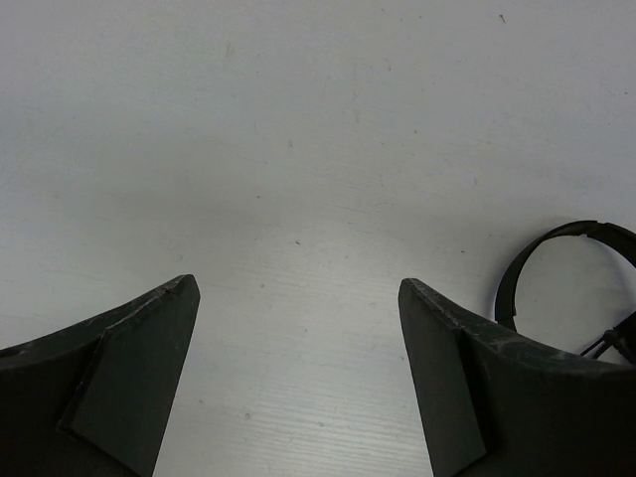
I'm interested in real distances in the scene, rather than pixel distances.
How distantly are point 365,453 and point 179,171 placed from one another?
25.5cm

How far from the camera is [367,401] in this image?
0.29 metres

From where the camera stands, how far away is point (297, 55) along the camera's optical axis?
0.34 metres

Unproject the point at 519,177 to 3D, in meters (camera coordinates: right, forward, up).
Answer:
(0.192, 0.356, 0.060)

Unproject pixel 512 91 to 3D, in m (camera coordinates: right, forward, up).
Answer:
(0.194, 0.372, 0.145)

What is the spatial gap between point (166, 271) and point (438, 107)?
0.27 metres

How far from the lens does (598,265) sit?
354 millimetres

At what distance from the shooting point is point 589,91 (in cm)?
38.9

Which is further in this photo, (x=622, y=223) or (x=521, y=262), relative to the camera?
(x=622, y=223)

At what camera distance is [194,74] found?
0.32m

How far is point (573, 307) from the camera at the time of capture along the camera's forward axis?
342 millimetres

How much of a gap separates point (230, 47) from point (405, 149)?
173 millimetres

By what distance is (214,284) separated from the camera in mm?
290

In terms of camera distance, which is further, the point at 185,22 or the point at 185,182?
the point at 185,22

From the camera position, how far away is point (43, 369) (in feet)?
0.22

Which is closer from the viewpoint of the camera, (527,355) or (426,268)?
(527,355)

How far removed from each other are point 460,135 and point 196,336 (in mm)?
283
